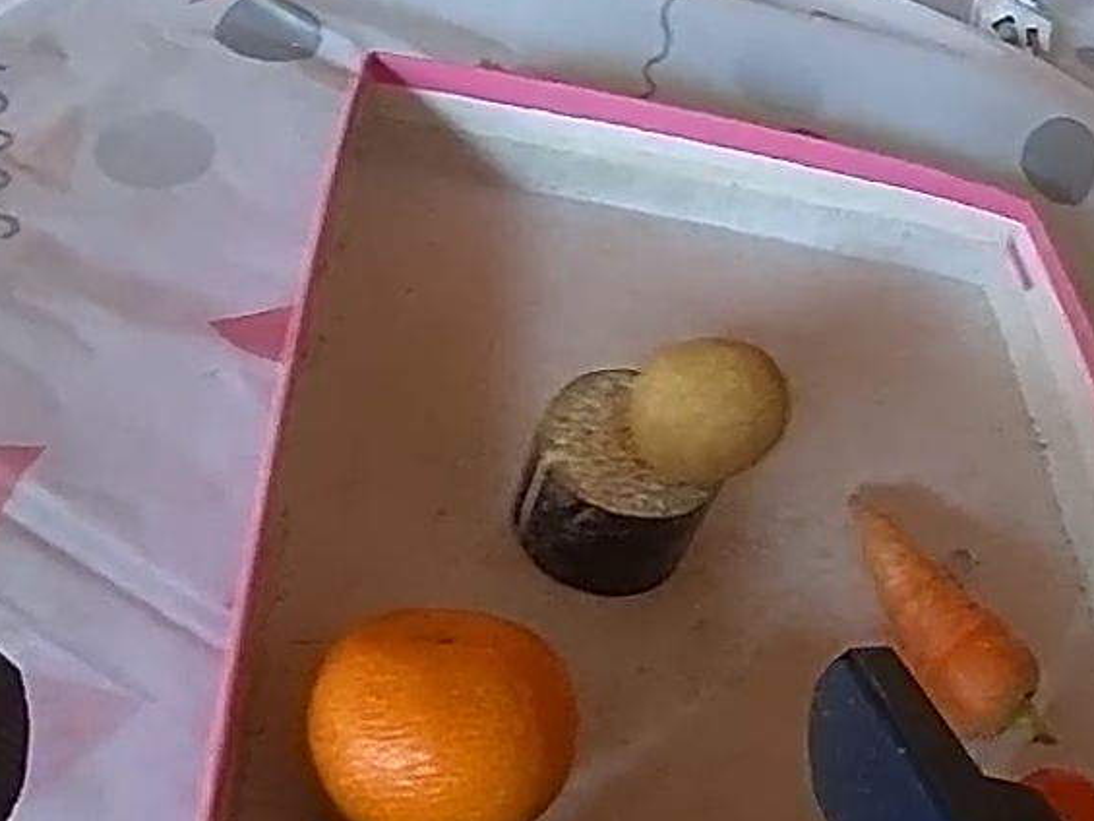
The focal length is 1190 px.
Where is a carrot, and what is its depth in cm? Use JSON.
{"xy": [957, 645], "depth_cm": 20.2}
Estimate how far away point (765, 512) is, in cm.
23.8
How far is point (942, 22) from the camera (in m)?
0.37
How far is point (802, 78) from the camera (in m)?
0.36
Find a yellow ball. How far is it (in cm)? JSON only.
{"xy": [709, 401], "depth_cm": 19.1}
